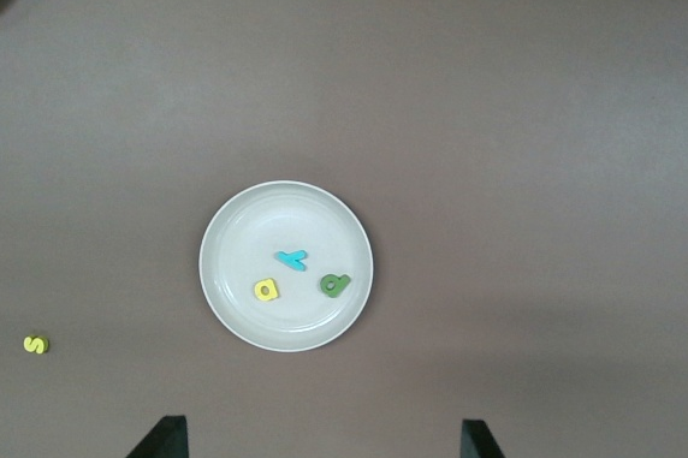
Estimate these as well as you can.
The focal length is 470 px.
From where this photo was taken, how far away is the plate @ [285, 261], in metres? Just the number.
0.548
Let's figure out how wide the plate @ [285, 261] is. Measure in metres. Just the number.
0.200
